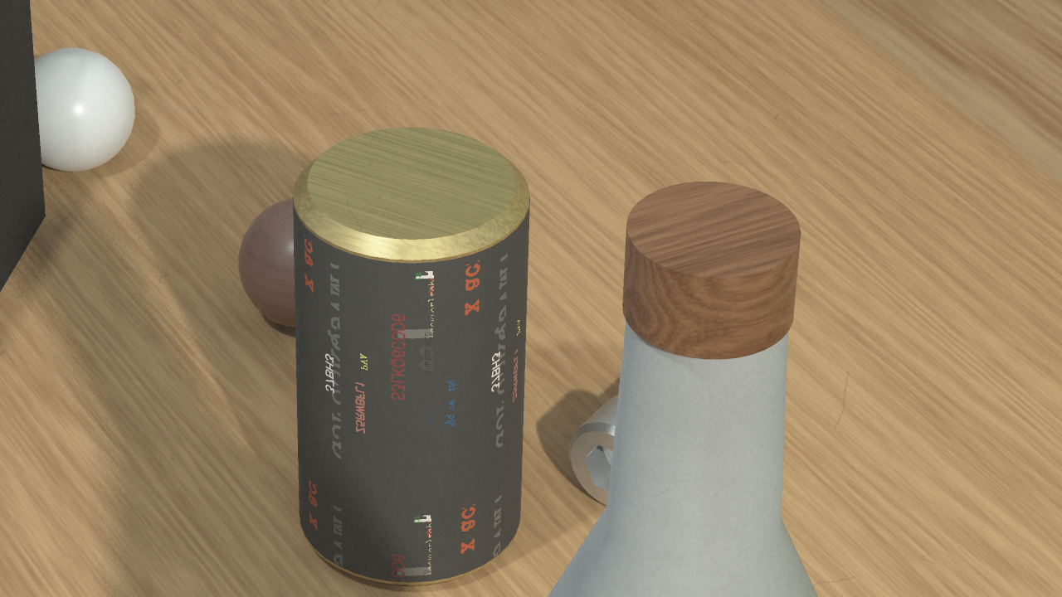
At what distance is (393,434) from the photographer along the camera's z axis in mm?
901

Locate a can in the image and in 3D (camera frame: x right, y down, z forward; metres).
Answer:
(410,353), at (-0.033, 0.015, 0.885)

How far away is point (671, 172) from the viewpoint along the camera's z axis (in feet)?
3.697

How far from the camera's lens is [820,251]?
3.570ft

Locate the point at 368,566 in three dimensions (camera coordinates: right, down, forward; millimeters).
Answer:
(-47, 78, 931)

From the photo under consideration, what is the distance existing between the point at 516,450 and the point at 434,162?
0.091 m

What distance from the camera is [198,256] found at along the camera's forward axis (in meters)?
1.076

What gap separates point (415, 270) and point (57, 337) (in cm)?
20.8

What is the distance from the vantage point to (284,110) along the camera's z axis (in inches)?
45.46

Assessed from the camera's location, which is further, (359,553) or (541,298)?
(541,298)

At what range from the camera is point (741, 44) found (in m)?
1.202

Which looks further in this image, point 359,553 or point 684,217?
point 359,553

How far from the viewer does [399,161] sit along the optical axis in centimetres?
90.1

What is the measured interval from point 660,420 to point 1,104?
51.7cm

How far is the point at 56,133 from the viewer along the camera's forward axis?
1091 mm

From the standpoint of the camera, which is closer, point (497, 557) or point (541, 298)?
point (497, 557)

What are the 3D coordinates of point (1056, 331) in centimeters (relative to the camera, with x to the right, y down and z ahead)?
(17.3, 1.1, 105.3)

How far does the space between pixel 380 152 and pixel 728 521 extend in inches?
13.90
